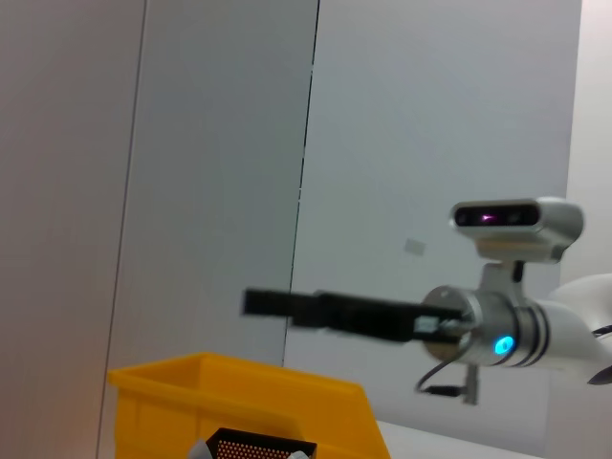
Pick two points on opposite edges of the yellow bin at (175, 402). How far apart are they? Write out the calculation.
True size: about 22.2 cm
Edges: (118, 405), (368, 405)
Size in pixels = 368 - 118 = 250 px
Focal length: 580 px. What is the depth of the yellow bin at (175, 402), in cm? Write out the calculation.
Distance from the camera = focal length * true size / size in pixels = 580 * 22.2 / 250 = 51.5 cm
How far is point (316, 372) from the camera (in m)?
0.949
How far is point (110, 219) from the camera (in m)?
0.586
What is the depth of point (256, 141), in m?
0.841
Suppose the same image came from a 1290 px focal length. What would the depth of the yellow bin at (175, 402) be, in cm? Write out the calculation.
Distance from the camera = focal length * true size / size in pixels = 1290 * 22.2 / 250 = 114.6 cm
